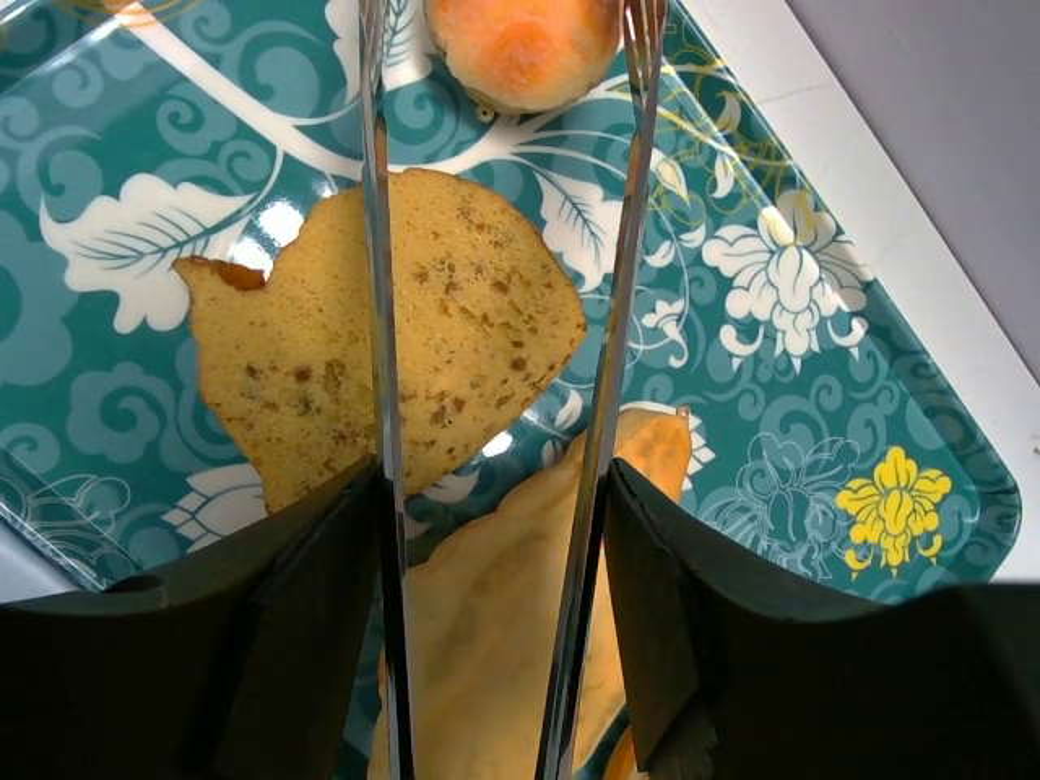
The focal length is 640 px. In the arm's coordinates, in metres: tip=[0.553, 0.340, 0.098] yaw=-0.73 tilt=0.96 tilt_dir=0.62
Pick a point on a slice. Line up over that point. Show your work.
Slice: pixel (485, 301)
Spot straight below the gripper: (456, 460)
Error right in the picture ≈ 0.008 m
Error up in the picture ≈ 0.047 m
Picture right, in the arm's axes = (cos(yaw), sin(yaw)) = (cos(-0.73), sin(-0.73)) = (0.745, -0.667)
Picture up, in the arm's axes = (-sin(yaw), cos(yaw)) = (0.667, 0.745)
Move = error right * picture right + error up * picture up = 0.008 * (0.745, -0.667) + 0.047 * (0.667, 0.745) = (0.037, 0.030) m
New position = tip + move = (0.553, 0.340) + (0.037, 0.030) = (0.590, 0.370) m
Length of the move = sqrt(0.037^2 + 0.030^2) = 0.048 m
Lined up already (within 0.02 m)? 0.048 >= 0.02, so no
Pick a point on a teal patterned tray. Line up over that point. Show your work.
Teal patterned tray: pixel (182, 129)
Spot straight below the gripper: (456, 460)
Error right in the picture ≈ -0.081 m
Error up in the picture ≈ 0.098 m
Picture right, in the arm's axes = (cos(yaw), sin(yaw)) = (cos(-0.73), sin(-0.73)) = (0.745, -0.667)
Picture up, in the arm's axes = (-sin(yaw), cos(yaw)) = (0.667, 0.745)
Move = error right * picture right + error up * picture up = -0.081 * (0.745, -0.667) + 0.098 * (0.667, 0.745) = (0.005, 0.127) m
New position = tip + move = (0.553, 0.340) + (0.005, 0.127) = (0.558, 0.467) m
Length of the move = sqrt(0.005^2 + 0.127^2) = 0.127 m
Lined up already (within 0.02 m)? 0.127 >= 0.02, so no
